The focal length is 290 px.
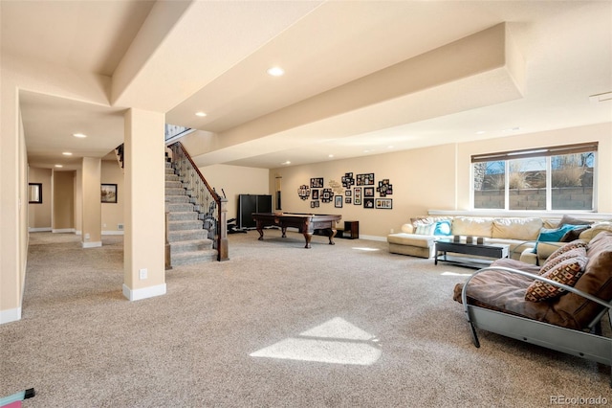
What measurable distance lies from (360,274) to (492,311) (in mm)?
2483

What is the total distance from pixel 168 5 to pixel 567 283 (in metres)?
3.46

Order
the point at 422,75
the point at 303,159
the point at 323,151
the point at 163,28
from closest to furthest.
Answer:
1. the point at 163,28
2. the point at 422,75
3. the point at 323,151
4. the point at 303,159

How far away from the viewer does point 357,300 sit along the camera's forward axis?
3588 mm

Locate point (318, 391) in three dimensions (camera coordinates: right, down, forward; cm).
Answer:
(8, 120, 188)

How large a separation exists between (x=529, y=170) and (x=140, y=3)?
298 inches

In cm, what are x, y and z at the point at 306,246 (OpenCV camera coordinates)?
(1, 107, 734)

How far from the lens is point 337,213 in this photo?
10.1 m

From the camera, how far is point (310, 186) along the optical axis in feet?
35.9

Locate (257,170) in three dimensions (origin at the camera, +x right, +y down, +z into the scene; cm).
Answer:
(-200, -141, 1212)

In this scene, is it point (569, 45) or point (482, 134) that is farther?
point (482, 134)

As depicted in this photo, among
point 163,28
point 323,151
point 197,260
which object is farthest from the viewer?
point 323,151

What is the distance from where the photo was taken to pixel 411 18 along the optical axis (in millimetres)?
2377

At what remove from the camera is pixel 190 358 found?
7.38ft

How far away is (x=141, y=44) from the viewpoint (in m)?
2.50

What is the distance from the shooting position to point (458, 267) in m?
5.37

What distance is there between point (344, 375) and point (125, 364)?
1615 millimetres

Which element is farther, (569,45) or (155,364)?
(569,45)

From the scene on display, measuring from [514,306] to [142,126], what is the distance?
4.31 m

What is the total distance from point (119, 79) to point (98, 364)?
2.78m

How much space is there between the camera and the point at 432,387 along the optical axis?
1919 mm

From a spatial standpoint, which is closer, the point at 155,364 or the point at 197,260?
the point at 155,364

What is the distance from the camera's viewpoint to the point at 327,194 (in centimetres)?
1038
